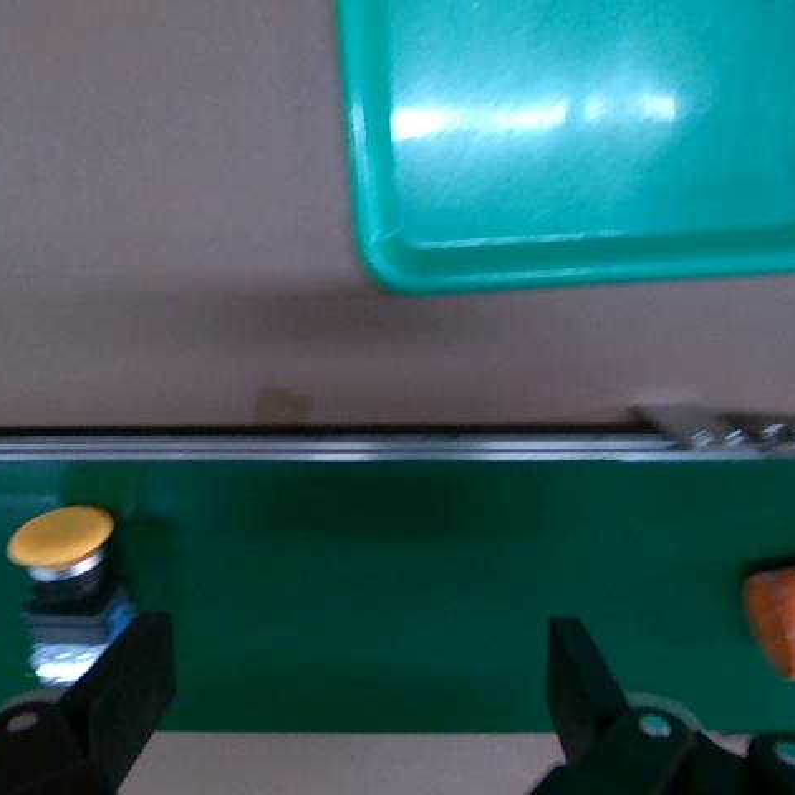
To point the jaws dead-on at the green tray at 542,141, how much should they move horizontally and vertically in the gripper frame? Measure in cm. 7.7 to the right / 16.7 up
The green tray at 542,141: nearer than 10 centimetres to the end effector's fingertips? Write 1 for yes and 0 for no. 0
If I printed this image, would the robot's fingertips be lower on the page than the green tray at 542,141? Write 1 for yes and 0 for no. 1
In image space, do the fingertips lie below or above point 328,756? above
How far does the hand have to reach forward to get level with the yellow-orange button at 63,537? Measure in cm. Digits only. 11.2
